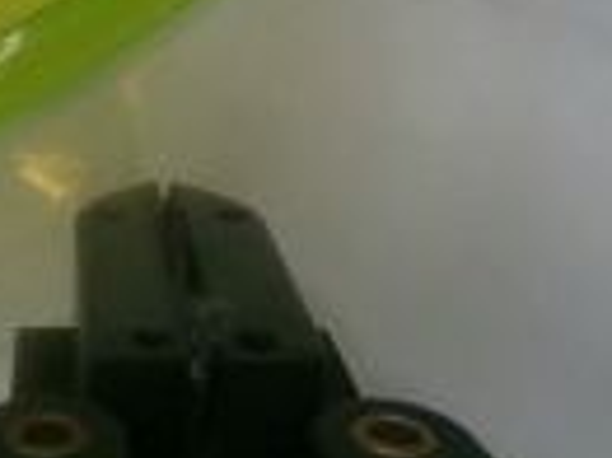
nearest pick (the spot at pixel [408, 427], the spot at pixel [273, 207]) - The spot at pixel [408, 427].
extra camera distance the spot at pixel [446, 147] compared to the spot at pixel [179, 413] - 0.07 m.
the spot at pixel [231, 399] depth (from camera) - 0.08 m.
the spot at pixel [105, 105] distance from lens - 0.14 m.
real distance the spot at pixel [408, 427] to the spot at pixel [273, 207] - 0.07 m.
the spot at pixel [600, 371] depth (from camera) - 0.14 m.
